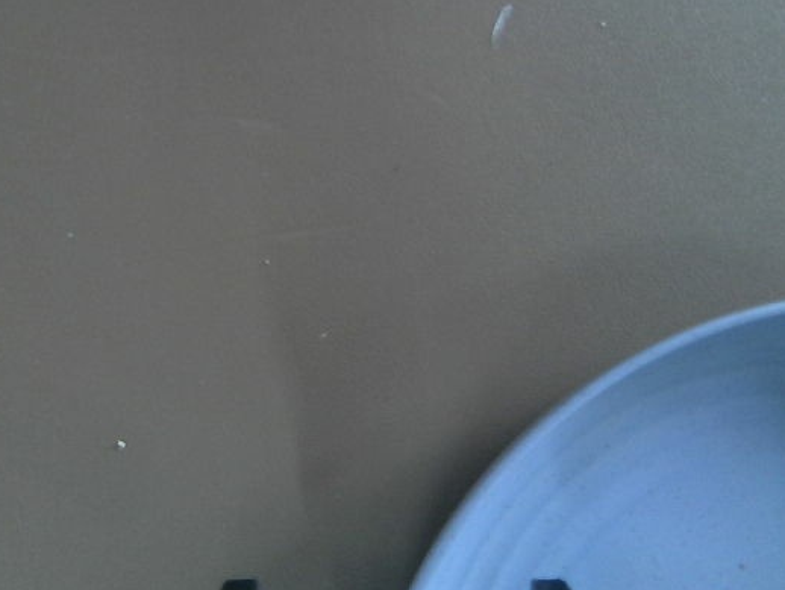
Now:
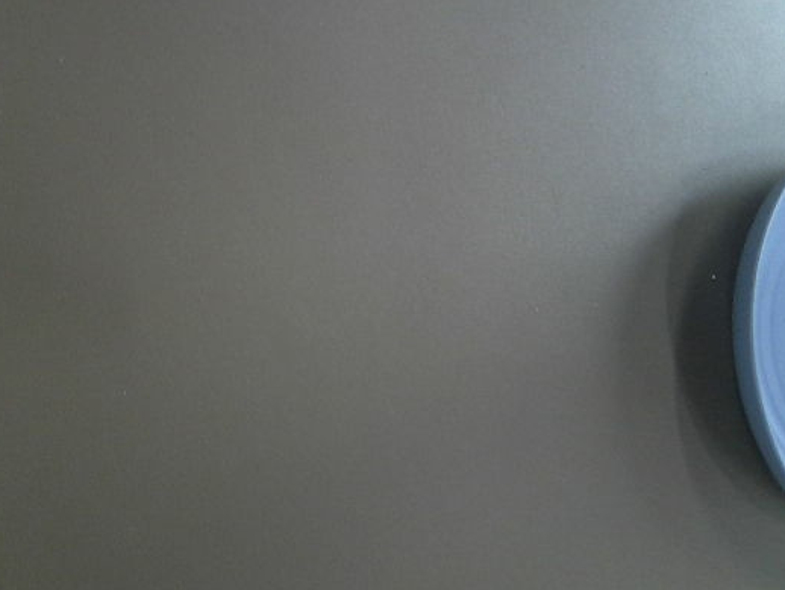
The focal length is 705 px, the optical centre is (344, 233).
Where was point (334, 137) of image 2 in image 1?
out of view
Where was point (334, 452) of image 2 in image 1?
out of view
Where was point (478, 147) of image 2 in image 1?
out of view
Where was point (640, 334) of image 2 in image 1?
out of view
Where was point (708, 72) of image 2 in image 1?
out of view
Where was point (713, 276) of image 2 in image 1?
out of view
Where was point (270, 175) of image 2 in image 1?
out of view
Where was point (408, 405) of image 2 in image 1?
out of view
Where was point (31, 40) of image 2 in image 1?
out of view
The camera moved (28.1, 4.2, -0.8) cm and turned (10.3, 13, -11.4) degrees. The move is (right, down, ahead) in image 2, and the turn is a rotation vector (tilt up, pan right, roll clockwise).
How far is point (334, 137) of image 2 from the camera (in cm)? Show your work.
Match in image 1: out of view, so can't triangulate
Depth by eye ≈ 29.0 cm
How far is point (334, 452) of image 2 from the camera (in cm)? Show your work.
Match in image 1: out of view, so can't triangulate
Depth by eye ≈ 27.6 cm
